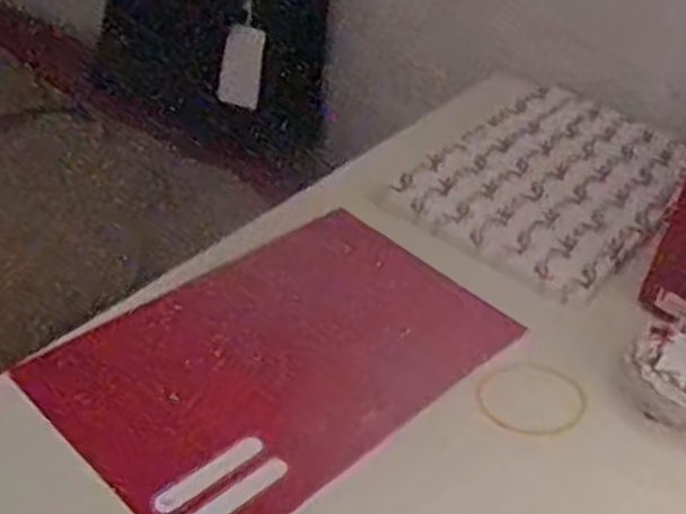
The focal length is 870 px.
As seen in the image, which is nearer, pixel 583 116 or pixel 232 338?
pixel 232 338

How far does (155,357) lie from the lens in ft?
1.499

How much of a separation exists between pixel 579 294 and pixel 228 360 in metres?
0.243

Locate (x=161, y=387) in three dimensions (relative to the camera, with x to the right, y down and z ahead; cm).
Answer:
(-9.3, 6.7, 45.1)

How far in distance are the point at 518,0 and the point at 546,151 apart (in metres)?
0.138

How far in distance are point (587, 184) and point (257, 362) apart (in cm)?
32.9

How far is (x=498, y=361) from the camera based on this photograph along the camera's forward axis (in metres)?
0.528

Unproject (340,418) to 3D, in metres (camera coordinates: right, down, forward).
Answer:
(-0.002, 0.091, 0.490)

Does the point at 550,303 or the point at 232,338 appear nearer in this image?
the point at 232,338

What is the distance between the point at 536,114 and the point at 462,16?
0.350 feet

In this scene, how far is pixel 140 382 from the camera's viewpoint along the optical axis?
0.444 m

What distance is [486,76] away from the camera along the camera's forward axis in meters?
0.762

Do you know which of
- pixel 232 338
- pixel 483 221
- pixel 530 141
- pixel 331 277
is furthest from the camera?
pixel 530 141

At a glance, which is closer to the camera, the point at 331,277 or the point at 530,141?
the point at 331,277

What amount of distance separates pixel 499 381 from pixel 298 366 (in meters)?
0.119

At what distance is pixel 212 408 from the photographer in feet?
1.521

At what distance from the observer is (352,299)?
1.737 ft

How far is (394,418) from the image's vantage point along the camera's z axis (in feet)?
1.638

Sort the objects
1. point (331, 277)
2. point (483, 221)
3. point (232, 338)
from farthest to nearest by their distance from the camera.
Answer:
point (483, 221), point (331, 277), point (232, 338)

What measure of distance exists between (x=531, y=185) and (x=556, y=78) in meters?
0.149

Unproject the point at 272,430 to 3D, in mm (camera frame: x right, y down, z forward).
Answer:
(-38, 94, 476)

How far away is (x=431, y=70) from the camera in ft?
2.437

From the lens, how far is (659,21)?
2.475 ft
